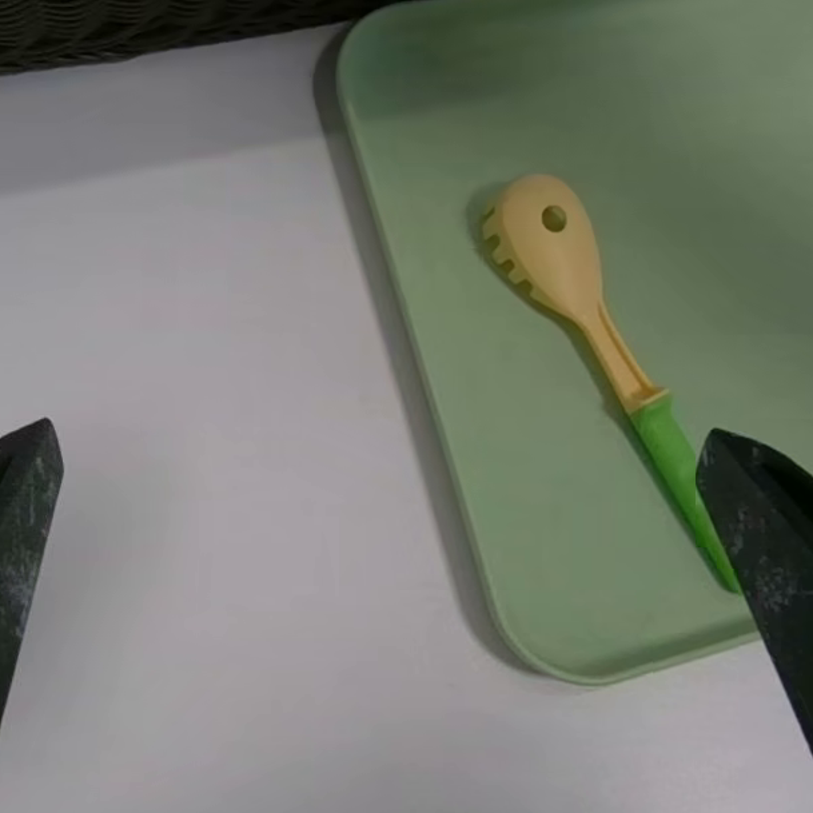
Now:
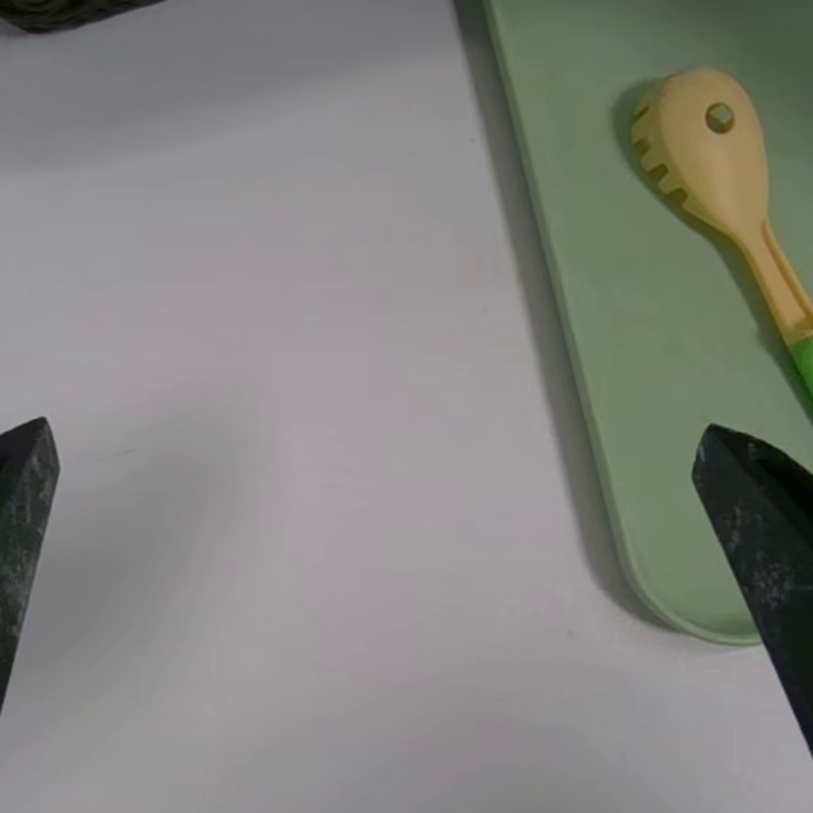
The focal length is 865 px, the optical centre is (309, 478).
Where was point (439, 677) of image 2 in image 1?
[334, 732]
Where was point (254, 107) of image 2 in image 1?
[142, 214]
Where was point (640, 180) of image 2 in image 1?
[492, 272]
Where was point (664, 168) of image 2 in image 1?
[511, 262]
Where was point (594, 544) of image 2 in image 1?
[468, 600]
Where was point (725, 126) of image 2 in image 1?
[559, 225]
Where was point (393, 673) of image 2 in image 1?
[290, 731]
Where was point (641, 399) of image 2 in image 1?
[503, 467]
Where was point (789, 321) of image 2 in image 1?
[627, 392]
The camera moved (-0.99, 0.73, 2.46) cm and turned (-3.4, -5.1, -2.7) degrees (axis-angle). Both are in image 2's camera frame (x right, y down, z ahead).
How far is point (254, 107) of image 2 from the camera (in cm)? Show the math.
Same point in image 1: (142, 214)
Lens distortion: small
Corrected for the turn = (142, 214) rotated by (3.4, 5.1, 2.7) degrees = (232, 155)
Parallax in y = 155 − 107 = 48 px
Pixels from centre = 155 − 478 = -323 px
Depth = (focal length × move down − pixels from centre × move ahead) / parallax = (865 × 0.73 − (-323) × 2.46) / 48 = (631.45 − (-794.58)) / 48 = 1426.03 / 48 = 29.7 cm
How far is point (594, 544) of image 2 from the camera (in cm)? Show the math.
Same point in image 1: (468, 600)
Lens distortion: small
Corrected for the turn = (468, 600) rotated by (3.4, 5.1, 2.7) degrees = (543, 559)
Parallax in x = 543 − 594 = -51 px
Pixels from centre = 543 − 309 = 234 px
Depth = (focal length × move right − pixels from centre × move ahead) / parallax = (865 × (-0.99) − 234 × 2.46) / (-51) = (-856.35 − 575.64) / (-51) = -1431.99 / (-51) = 28.1 cm
